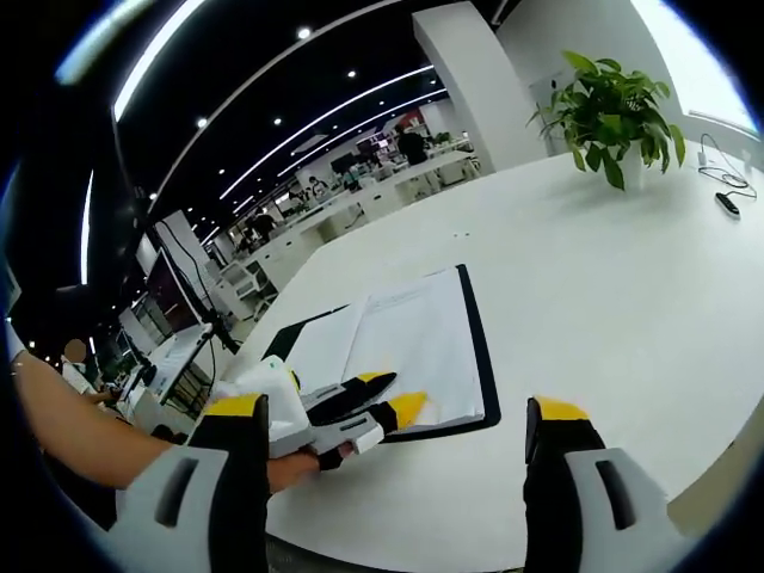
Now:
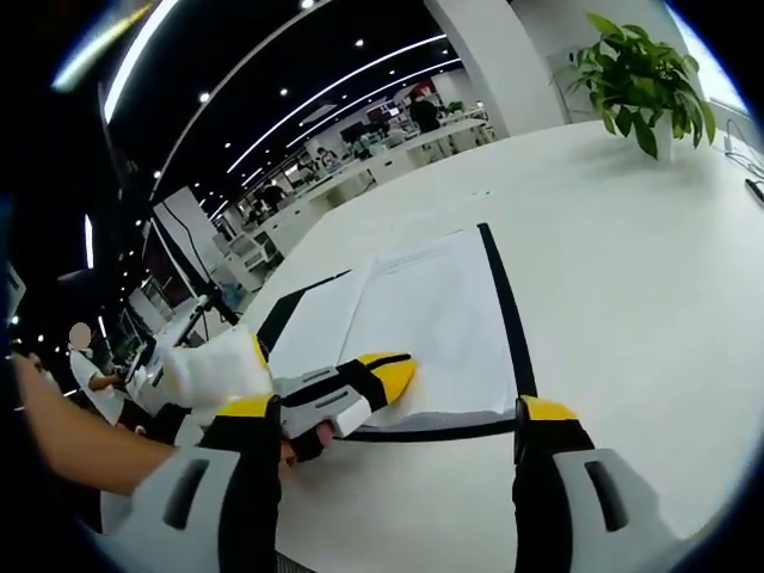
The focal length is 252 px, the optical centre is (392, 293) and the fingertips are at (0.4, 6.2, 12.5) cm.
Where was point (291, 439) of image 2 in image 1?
[318, 455]
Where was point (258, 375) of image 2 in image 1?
[298, 404]
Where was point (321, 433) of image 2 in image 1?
[342, 450]
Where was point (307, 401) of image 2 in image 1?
[330, 422]
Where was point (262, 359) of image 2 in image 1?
[297, 390]
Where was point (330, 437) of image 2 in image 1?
[349, 452]
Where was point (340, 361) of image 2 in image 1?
[343, 383]
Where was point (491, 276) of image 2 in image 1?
[465, 311]
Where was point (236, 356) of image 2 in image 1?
[280, 389]
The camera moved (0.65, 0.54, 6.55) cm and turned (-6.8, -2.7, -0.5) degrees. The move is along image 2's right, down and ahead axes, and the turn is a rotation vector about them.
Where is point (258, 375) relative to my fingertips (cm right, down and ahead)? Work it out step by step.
In image 1: (298, 404)
Lens distortion: too large to triangulate
Depth by eye ≈ 13.8 cm
Right of the camera ≈ -8.5 cm
Down from the camera ≈ 5.2 cm
Offset = (right, down, depth) − fingertips = (-8.5, 5.2, 13.8) − (0.4, 6.2, 12.5) = (-8.9, -1.0, 1.3) cm
Between the fingers? no
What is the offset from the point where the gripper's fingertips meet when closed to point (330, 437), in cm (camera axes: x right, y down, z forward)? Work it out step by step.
In image 1: (349, 452)
Lens distortion: too large to triangulate
Depth by eye ≈ 15.2 cm
Right of the camera ≈ -4.4 cm
Down from the camera ≈ 10.1 cm
Offset = (right, down, depth) − fingertips = (-4.4, 10.1, 15.2) − (0.4, 6.2, 12.5) = (-4.8, 3.9, 2.7) cm
Between the fingers? no
